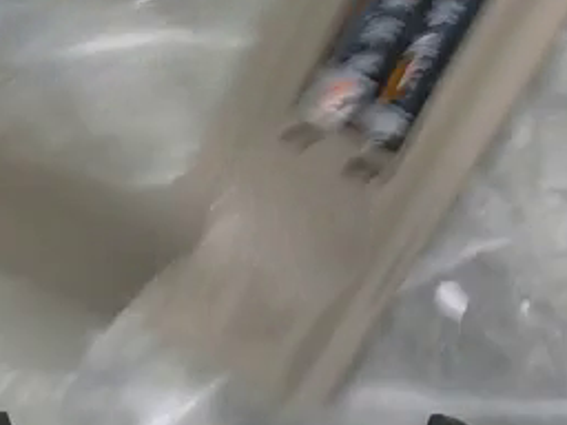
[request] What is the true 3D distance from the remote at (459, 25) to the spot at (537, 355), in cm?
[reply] Best guess: 7.4 cm.
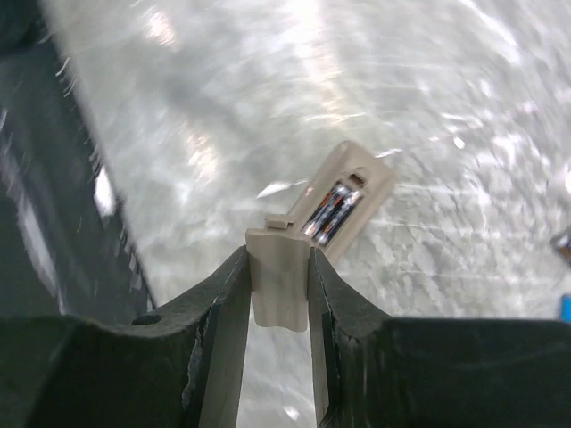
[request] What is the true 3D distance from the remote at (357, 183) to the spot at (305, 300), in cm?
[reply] Best guess: 11.5 cm.
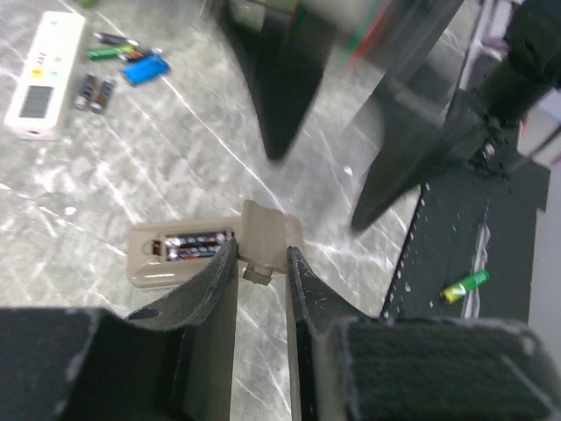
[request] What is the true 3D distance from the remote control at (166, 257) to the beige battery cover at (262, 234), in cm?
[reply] Best guess: 11.3 cm.
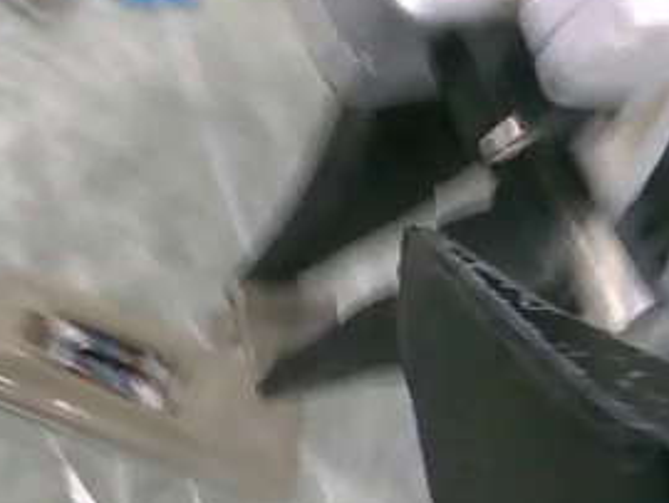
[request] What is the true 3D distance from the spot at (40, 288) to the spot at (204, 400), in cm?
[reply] Best guess: 7.5 cm.
